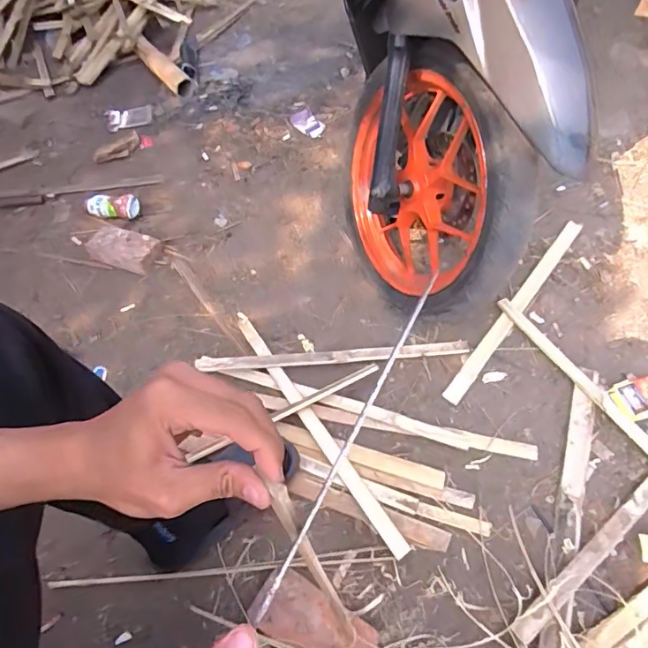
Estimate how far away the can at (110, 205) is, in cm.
122.5
